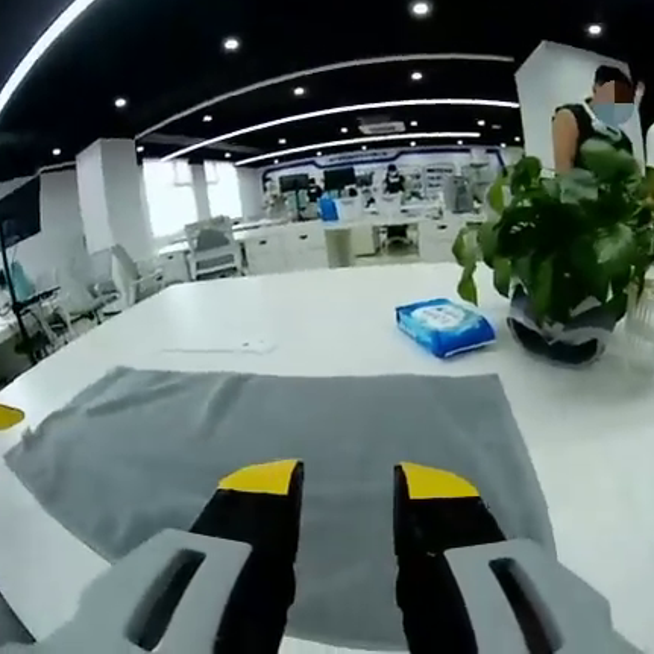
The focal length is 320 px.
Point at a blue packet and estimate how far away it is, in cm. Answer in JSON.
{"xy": [448, 328], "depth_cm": 48.2}
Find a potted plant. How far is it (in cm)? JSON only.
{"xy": [569, 240], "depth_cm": 31.7}
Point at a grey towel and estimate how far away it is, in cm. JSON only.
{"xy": [125, 465], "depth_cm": 29.0}
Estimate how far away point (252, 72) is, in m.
2.855
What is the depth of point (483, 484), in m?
0.242
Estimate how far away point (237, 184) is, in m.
5.859
